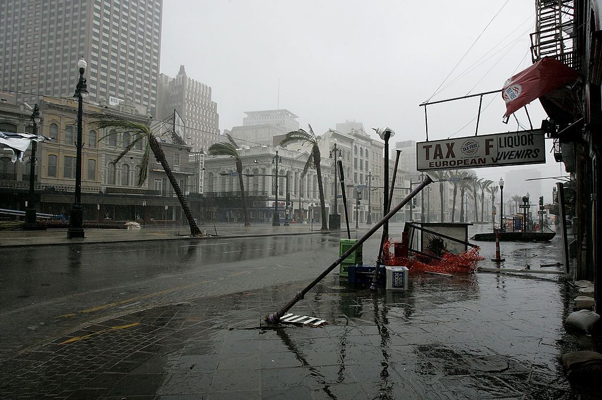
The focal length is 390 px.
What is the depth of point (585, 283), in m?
7.697
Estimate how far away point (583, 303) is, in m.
5.758
